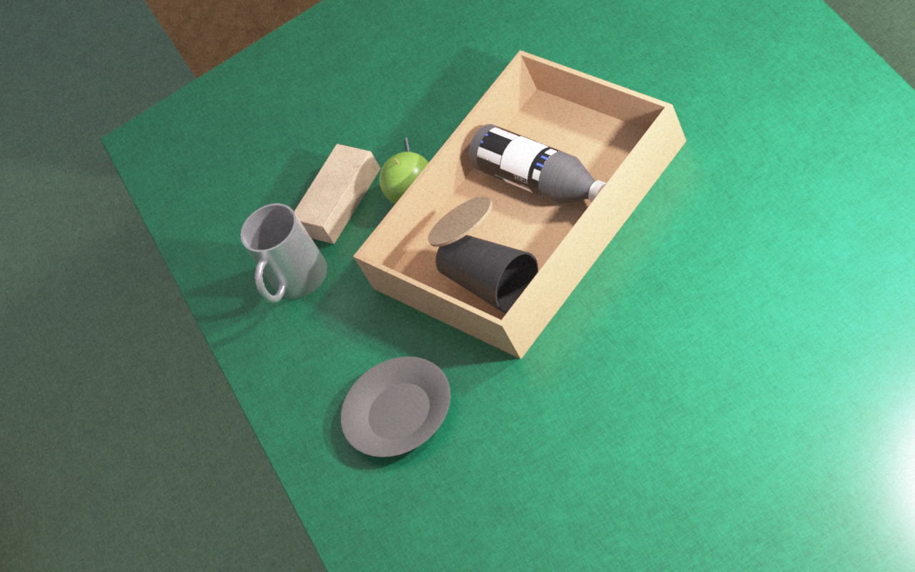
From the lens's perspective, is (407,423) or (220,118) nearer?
(407,423)

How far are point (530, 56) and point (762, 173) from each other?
37.3cm

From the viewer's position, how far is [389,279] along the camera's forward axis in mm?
2582

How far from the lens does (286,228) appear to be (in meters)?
2.69

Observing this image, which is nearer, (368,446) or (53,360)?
(368,446)

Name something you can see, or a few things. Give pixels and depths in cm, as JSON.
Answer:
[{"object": "plate", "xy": [395, 406], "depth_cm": 252.4}, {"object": "box", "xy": [337, 192], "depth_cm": 272.7}]

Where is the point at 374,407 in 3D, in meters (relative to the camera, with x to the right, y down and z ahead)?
(-0.106, 0.156, 2.534)

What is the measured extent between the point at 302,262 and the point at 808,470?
756mm

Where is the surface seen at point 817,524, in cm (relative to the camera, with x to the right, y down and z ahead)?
(40.5, 26.9, 223.1)

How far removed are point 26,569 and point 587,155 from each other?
1633 mm

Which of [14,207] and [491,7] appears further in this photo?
[14,207]

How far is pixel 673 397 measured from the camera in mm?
2395

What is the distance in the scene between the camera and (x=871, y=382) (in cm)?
231.5

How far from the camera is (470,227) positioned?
2533 mm

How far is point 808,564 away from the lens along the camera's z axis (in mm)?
2206

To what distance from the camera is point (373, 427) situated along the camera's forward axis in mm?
2516

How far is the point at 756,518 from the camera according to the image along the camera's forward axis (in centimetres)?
226.1

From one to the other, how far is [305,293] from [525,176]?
34.3 centimetres
